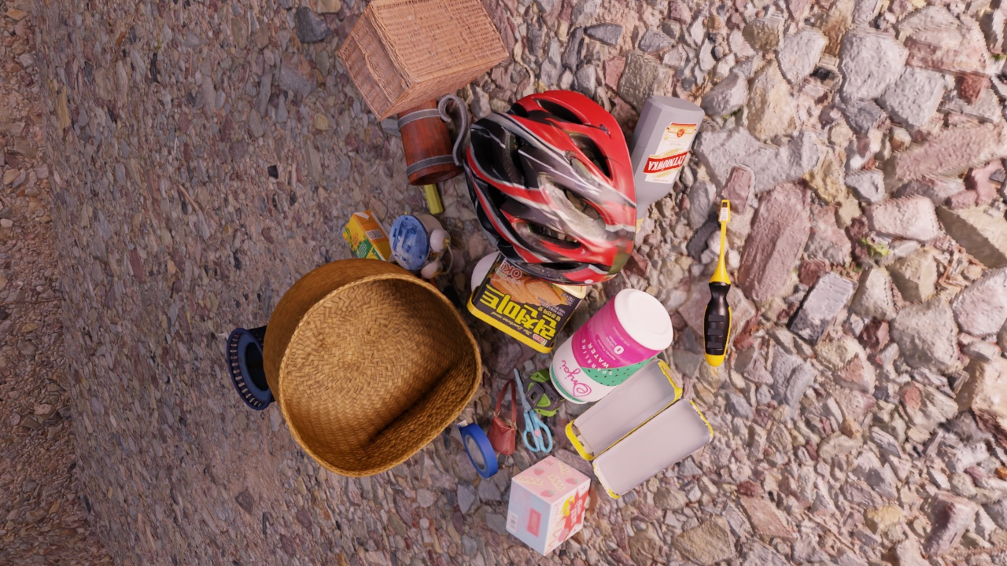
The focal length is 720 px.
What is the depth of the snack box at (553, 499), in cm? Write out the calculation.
Edge pixels: (548, 455), (548, 554)
Physical span across the line of sight ≈ 14.5 cm
Apparent span = 554 − 455 = 99 px
Depth = focal length × physical span ÷ apparent span = 720 × 14.5 ÷ 99 = 105.5 cm
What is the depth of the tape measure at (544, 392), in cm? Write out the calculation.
Edge pixels: (531, 374), (553, 415)
Physical span across the line of sight ≈ 6.8 cm
Apparent span = √((553 − 531)² + (415 − 374)²) = 47 px
Depth = focal length × physical span ÷ apparent span = 720 × 6.8 ÷ 47 = 104.2 cm
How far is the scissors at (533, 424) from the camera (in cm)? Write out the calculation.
Edge pixels: (516, 369), (541, 452)
Physical span across the line of sight ≈ 13.4 cm
Apparent span = √((541 − 516)² + (452 − 369)²) = 87 px
Depth = focal length × physical span ÷ apparent span = 720 × 13.4 ÷ 87 = 110.9 cm
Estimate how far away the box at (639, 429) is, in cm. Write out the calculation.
Edge pixels: (595, 473), (694, 402)
Physical span across the line of sight ≈ 16.4 cm
Apparent span = √((694 − 595)² + (473 − 402)²) = 122 px
Depth = focal length × physical span ÷ apparent span = 720 × 16.4 ÷ 122 = 96.8 cm
